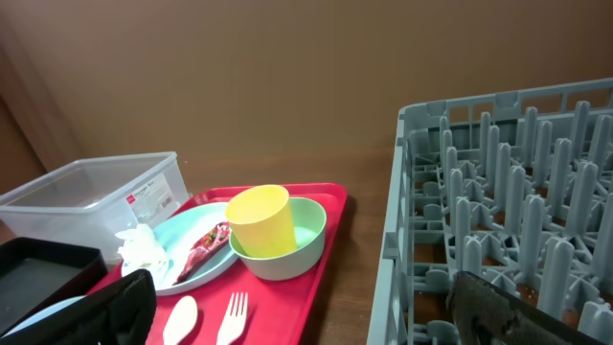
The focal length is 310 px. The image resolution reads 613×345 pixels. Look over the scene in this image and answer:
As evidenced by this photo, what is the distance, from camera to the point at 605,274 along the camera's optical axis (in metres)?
0.25

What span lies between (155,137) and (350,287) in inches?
26.41

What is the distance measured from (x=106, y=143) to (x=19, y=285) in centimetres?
48.6

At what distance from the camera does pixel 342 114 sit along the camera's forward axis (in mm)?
608

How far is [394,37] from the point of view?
0.52m

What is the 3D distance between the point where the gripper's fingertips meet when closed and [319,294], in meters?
0.25

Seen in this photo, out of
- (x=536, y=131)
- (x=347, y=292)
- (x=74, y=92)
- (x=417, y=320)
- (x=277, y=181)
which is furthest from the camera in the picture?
(x=74, y=92)

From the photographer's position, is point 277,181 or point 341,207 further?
point 277,181

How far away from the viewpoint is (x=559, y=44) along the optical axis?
45.1 cm

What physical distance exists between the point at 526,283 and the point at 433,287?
0.08m

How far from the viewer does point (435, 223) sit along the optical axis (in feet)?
1.18

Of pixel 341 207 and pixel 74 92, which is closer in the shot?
pixel 341 207

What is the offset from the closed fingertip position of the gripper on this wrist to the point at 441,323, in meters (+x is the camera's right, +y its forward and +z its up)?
(0.106, 0.143, -0.082)

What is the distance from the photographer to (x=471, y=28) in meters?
0.48

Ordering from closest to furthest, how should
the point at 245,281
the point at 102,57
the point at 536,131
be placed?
the point at 245,281 → the point at 536,131 → the point at 102,57

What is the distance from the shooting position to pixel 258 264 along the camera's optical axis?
1.077 ft

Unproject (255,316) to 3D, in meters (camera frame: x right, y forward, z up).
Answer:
(-0.049, 0.318, -0.149)

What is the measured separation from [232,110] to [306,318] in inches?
19.96

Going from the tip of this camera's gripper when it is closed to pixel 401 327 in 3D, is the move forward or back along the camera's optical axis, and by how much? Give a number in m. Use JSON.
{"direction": "forward", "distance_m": 0.130}

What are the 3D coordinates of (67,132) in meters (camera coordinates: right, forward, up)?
(-0.688, 0.897, 0.114)

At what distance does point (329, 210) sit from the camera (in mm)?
459

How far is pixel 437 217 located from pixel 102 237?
0.45m

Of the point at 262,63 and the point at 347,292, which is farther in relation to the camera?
the point at 262,63

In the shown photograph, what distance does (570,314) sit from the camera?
0.24 m

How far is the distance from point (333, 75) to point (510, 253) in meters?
0.41

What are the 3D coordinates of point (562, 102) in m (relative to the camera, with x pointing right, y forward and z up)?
(0.347, 0.412, 0.093)

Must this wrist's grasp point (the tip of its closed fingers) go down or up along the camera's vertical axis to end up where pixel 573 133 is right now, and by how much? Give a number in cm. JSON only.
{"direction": "up", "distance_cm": 8.4}
